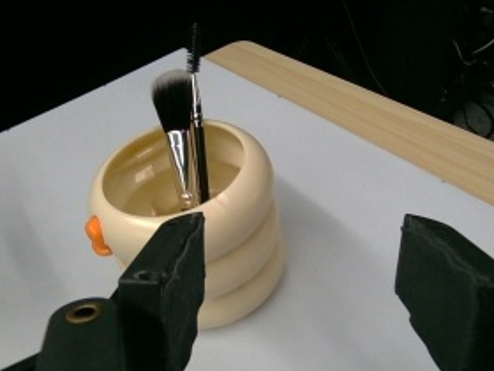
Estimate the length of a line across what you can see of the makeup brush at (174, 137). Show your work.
True span ≈ 6.7 cm
Edge pixels: (171, 71), (177, 191)
Span in pixels = √((177 - 171)² + (191 - 71)²) = 120 px
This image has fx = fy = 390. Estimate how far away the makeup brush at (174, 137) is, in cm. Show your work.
Depth = focal length · true span / span in pixels = 390 · 6.7 / 120 = 21.8 cm
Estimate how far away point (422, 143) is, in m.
0.370
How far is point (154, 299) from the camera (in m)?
0.069
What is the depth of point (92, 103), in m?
0.464
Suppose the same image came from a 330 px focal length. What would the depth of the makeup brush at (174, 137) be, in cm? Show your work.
Depth = focal length · true span / span in pixels = 330 · 6.7 / 120 = 18.4 cm
